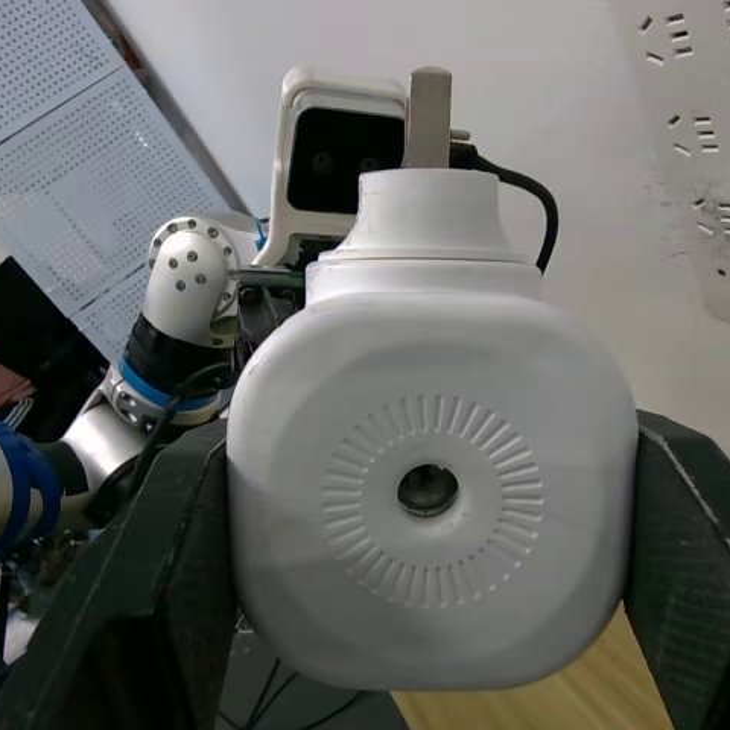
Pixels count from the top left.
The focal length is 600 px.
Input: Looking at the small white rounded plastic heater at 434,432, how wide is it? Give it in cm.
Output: 5.5 cm
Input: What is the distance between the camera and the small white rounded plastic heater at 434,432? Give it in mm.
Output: 79 mm
